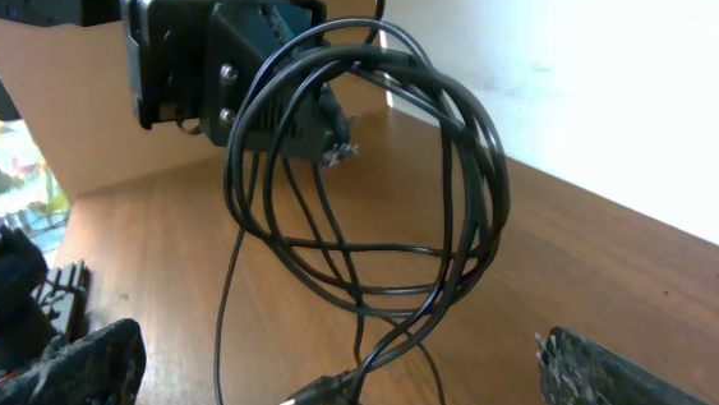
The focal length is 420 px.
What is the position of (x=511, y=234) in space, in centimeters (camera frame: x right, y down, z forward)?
(21.0, 4.4, 58.0)

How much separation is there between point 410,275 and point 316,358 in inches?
6.43

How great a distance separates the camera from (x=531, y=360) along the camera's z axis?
402 millimetres

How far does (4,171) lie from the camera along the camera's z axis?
2040 mm

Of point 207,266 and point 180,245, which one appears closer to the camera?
point 207,266

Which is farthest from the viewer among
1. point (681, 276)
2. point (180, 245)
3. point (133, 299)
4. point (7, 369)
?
point (180, 245)

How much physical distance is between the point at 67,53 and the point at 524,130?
2.880 feet

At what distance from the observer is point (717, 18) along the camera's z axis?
0.441 metres

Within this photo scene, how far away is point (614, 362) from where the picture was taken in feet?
0.249

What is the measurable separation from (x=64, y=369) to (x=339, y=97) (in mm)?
1054

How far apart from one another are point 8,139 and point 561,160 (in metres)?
2.488

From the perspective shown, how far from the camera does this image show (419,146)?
2.911ft

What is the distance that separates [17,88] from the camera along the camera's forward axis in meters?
0.773

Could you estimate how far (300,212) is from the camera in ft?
2.319

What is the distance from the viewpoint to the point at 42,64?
773 millimetres

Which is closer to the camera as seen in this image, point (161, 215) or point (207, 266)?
point (207, 266)

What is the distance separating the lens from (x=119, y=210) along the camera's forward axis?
2.646 feet

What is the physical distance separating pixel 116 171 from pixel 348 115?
57.6cm

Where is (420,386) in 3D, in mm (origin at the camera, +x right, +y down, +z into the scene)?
(57, 172, 393)

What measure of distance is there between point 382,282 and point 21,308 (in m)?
0.390

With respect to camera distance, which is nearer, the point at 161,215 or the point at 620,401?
the point at 620,401

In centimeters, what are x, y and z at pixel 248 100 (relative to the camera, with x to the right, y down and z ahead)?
(-4.6, -4.3, 17.1)

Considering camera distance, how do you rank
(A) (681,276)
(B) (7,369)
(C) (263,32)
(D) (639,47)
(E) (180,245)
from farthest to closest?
(E) (180,245) → (D) (639,47) → (A) (681,276) → (B) (7,369) → (C) (263,32)
